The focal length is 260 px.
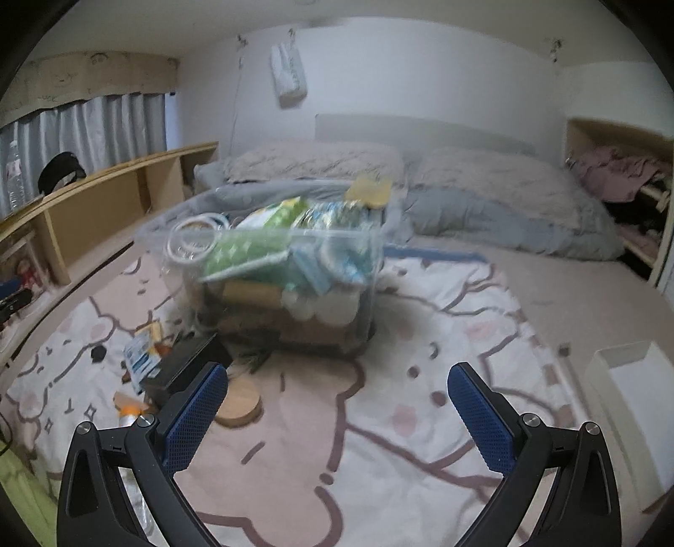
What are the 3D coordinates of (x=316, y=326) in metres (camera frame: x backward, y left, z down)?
(-0.340, 0.030, 0.050)

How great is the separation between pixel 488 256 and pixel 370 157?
508mm

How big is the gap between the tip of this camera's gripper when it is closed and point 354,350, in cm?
24.6

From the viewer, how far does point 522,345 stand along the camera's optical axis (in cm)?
32.4

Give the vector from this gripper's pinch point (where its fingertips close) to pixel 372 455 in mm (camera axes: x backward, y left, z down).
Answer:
(-99, -33, 137)

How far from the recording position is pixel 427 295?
0.478 metres

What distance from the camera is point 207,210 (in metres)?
0.457

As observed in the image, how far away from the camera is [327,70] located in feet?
3.005

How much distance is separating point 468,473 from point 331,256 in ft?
0.932

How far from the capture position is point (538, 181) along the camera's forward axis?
706 millimetres

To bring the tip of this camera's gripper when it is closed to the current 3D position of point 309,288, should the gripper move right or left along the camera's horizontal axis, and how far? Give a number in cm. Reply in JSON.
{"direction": "left", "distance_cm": 3.6}

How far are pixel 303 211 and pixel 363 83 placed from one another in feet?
3.360

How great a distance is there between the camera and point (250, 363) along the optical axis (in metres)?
0.346

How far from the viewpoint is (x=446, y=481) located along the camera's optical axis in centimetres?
19.2

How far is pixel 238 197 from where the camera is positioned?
1.592ft

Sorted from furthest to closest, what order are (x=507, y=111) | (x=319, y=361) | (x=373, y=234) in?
(x=507, y=111), (x=319, y=361), (x=373, y=234)

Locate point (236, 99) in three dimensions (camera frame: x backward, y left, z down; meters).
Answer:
(-1.017, 0.543, -1.001)

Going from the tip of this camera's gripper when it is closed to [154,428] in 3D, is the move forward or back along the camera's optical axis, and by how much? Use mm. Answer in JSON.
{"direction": "back", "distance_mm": 71}

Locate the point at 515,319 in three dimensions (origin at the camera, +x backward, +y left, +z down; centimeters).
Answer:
(-38.2, -31.2, 5.3)

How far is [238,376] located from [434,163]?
0.916 m

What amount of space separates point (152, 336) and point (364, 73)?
4.293ft

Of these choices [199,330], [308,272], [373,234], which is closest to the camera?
[373,234]

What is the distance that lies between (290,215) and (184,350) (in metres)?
0.236

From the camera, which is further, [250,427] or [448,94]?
[448,94]

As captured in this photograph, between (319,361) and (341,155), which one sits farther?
(341,155)

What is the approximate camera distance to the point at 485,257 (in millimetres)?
650

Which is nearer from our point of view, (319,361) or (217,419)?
(217,419)
